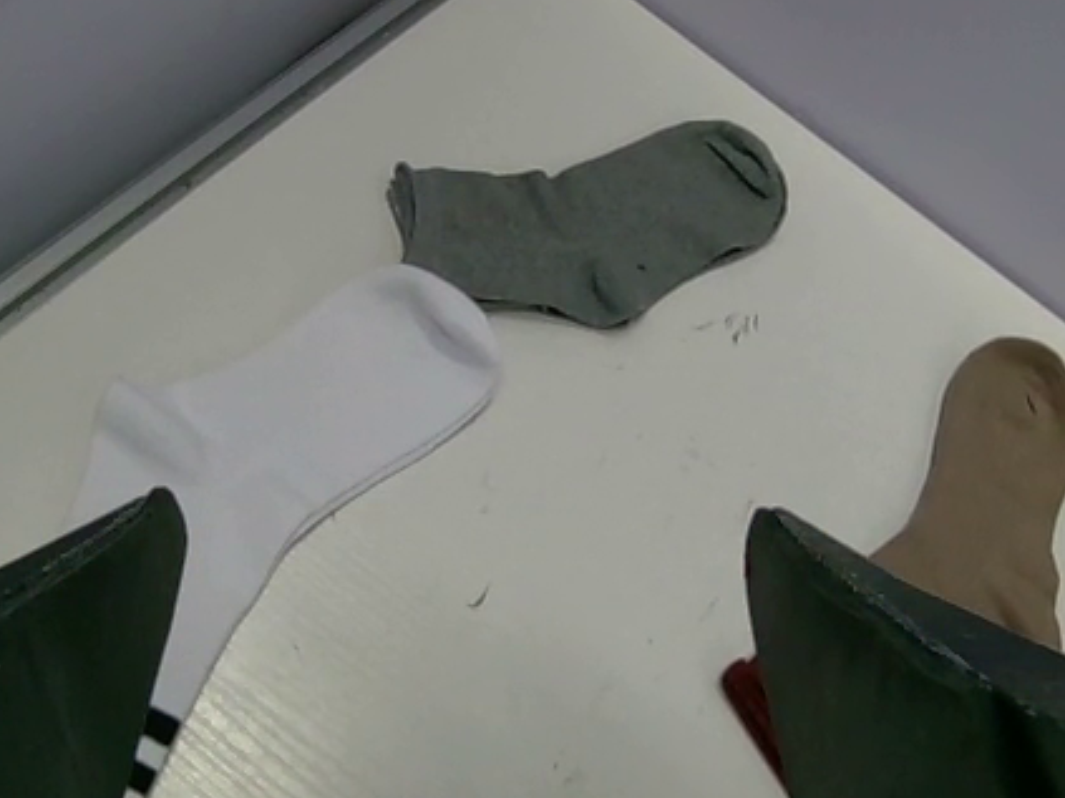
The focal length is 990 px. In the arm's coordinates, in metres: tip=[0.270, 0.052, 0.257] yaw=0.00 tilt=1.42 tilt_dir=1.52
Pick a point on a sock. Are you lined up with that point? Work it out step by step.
Sock: pixel (592, 240)
Spot straight below the gripper: (261, 787)
Offset right in the picture ≈ 0.130 m
Offset up in the picture ≈ 0.273 m
Picture right, in the arm's axes = (cos(yaw), sin(yaw)) = (cos(0.00), sin(0.00)) = (1.000, 0.000)
Picture up, in the arm's axes = (-sin(yaw), cos(yaw)) = (0.000, 1.000)
Move = offset right × picture right + offset up × picture up = 0.130 × (1.000, 0.000) + 0.273 × (0.000, 1.000) = (0.130, 0.273) m
Target = tip + move = (0.270, 0.052) + (0.130, 0.273) = (0.400, 0.325) m
Length of the move = √(0.130² + 0.273²) = 0.302 m
Lined up (within 0.02 m)? 0.302 ≥ 0.02, so no
